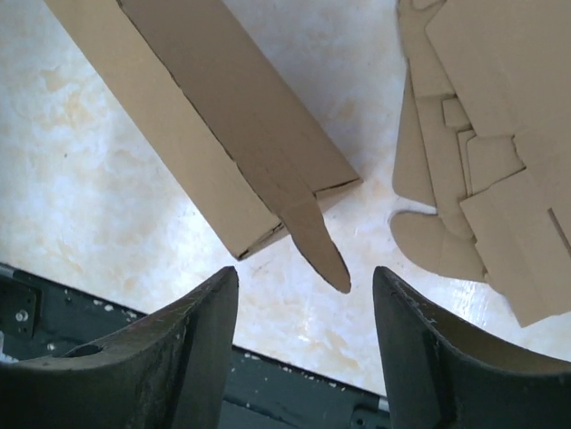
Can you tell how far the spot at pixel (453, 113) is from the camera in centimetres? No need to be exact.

34cm

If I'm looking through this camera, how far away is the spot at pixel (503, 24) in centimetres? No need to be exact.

32cm

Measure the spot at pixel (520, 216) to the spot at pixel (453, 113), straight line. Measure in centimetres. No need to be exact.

11cm

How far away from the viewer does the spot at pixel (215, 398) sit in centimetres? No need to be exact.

11cm

